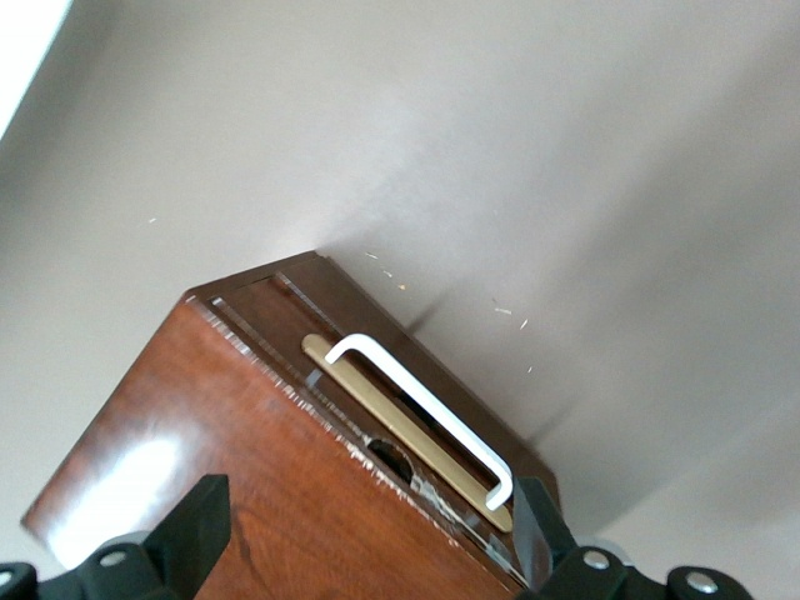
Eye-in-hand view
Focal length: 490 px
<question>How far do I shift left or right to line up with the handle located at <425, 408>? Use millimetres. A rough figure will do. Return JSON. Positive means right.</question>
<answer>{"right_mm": 25}</answer>
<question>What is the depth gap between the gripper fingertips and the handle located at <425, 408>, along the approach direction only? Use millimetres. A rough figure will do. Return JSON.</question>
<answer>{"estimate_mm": 172}</answer>
